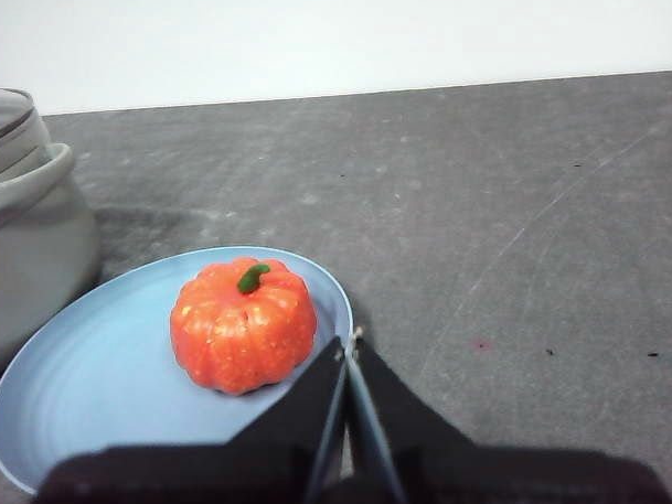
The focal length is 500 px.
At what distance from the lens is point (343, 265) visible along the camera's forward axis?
0.38m

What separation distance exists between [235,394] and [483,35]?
62.3 centimetres

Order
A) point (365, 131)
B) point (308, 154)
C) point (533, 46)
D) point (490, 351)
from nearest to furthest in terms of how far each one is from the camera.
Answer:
point (490, 351) → point (308, 154) → point (365, 131) → point (533, 46)

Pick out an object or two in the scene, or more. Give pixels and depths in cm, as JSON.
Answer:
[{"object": "plate", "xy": [107, 366], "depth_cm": 31.8}, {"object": "pumpkin", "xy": [243, 326], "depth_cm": 25.8}]

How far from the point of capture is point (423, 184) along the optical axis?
480 millimetres

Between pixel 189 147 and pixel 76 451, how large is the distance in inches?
18.16

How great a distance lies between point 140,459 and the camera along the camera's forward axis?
0.06 m

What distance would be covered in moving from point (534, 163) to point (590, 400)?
0.946 feet

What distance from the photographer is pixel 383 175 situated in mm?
509

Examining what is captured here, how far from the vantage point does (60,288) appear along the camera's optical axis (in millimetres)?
333

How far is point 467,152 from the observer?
0.53 m

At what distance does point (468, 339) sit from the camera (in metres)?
0.30

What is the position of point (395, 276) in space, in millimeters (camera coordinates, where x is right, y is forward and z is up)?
(44, 364, -18)

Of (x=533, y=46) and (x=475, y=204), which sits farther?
(x=533, y=46)

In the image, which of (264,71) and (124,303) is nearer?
(124,303)

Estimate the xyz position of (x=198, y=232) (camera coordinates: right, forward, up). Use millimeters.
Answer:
(-126, 460, 18)

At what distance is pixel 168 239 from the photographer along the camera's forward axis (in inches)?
17.91

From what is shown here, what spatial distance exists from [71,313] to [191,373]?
119 millimetres
